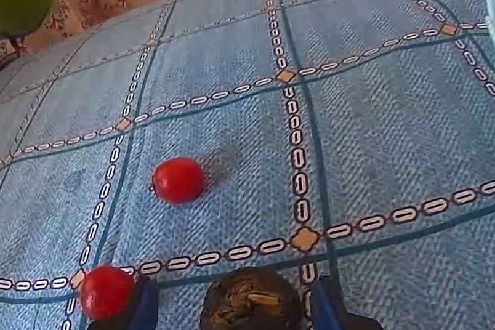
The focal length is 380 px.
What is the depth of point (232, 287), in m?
0.143
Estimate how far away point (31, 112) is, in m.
0.343
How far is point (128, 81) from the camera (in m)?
0.319
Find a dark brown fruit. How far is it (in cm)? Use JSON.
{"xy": [253, 311], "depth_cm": 13.2}
